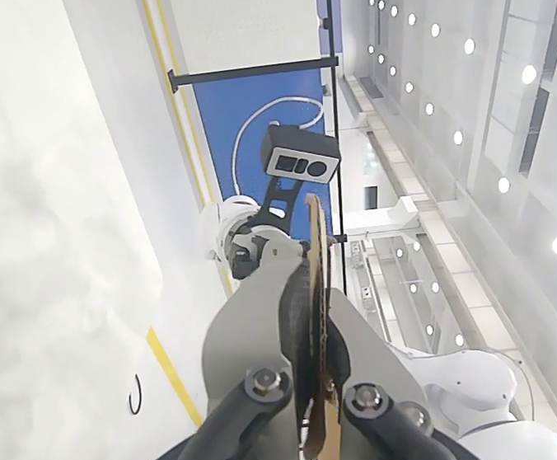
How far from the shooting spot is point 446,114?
6746 mm

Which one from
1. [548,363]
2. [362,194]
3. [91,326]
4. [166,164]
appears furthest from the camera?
[362,194]

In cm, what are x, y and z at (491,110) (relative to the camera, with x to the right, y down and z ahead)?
(297.6, -168.2, 550.5)

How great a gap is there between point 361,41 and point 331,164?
28.804 ft

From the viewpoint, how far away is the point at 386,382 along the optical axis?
8.8 centimetres

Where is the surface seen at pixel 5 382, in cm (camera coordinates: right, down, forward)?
(-24.5, 13.5, 35.0)

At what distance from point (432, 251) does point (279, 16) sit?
4.827m

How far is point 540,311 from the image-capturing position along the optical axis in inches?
180.35

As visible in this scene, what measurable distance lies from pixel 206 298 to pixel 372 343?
3.109 m

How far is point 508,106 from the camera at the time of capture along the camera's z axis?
204.42 inches

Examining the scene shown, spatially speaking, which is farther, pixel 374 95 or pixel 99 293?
pixel 374 95

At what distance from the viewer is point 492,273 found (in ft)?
18.212

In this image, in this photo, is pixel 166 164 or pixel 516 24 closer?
pixel 166 164

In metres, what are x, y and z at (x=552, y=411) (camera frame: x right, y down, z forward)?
(3.383, 2.200, 4.218)

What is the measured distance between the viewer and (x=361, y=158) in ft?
24.568

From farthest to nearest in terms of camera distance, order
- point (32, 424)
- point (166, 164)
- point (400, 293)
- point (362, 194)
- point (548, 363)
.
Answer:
point (362, 194), point (400, 293), point (548, 363), point (166, 164), point (32, 424)

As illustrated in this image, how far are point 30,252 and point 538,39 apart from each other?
229.10 inches

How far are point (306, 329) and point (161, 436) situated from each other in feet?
7.211

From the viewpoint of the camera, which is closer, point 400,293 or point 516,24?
point 516,24

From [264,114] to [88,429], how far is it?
286.5 cm

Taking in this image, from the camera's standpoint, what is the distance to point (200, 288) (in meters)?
3.027

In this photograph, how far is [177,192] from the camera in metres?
2.886

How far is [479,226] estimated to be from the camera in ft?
19.162
